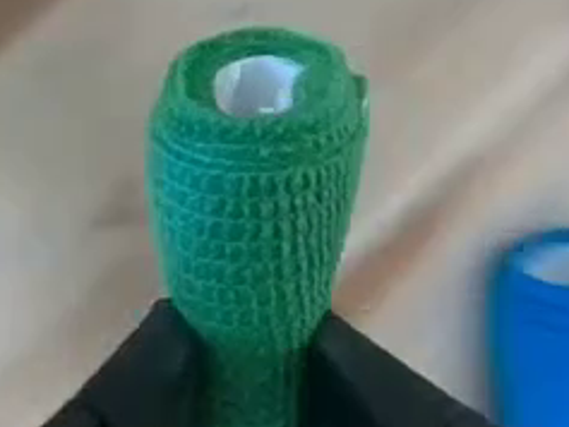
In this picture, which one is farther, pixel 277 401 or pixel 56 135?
pixel 56 135

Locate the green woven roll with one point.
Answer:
(255, 229)

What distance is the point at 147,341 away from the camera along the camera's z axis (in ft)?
0.293

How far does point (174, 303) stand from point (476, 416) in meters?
0.042

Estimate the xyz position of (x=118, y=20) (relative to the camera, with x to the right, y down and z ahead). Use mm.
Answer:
(-30, -34, 135)

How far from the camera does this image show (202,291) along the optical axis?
8.7 centimetres

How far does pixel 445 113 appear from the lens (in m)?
0.183

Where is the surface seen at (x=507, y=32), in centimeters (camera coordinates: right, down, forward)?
(4.9, -4.1, 18.3)

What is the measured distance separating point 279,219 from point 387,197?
0.103m

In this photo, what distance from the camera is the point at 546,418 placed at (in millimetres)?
205

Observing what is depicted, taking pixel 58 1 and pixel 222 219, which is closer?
pixel 222 219

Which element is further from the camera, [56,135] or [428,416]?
[56,135]

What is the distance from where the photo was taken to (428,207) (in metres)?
0.192

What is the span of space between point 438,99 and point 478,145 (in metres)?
0.019

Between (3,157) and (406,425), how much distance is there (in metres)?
0.091

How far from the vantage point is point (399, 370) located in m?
0.087

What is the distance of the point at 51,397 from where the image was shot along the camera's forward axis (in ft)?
0.518

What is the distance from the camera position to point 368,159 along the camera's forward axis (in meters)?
0.176
